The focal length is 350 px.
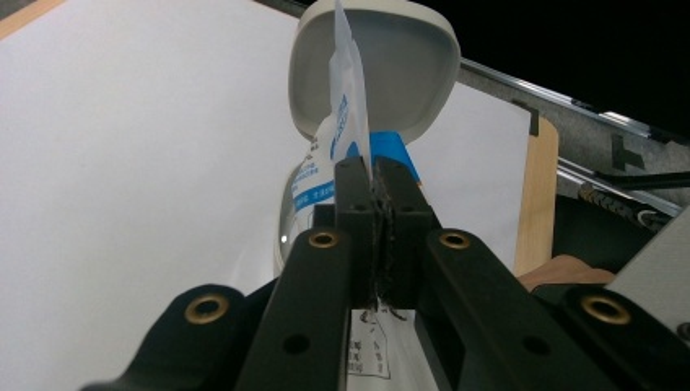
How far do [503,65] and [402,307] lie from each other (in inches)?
53.76

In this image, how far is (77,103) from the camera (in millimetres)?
304

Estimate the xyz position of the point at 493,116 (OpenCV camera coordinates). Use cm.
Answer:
(16.3, -8.7, 38.6)

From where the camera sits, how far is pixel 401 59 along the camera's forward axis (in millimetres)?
157

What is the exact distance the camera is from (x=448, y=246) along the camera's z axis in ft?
0.251

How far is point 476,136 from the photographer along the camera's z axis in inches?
14.47

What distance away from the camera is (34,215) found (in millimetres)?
250

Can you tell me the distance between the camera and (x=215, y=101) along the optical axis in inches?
13.02

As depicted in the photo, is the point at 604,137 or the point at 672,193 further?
the point at 604,137

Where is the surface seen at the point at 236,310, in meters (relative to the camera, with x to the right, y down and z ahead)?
(-0.019, 0.020, 0.061)

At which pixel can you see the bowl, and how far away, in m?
(399, 67), 0.161 m

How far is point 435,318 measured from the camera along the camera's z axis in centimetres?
7.9

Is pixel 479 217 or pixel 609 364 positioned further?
pixel 479 217

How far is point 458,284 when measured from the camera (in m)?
0.065

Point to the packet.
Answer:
[347,123]

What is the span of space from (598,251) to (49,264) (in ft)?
1.493

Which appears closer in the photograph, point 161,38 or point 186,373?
point 186,373

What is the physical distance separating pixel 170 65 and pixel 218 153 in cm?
11.9

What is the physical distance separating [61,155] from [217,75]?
149mm
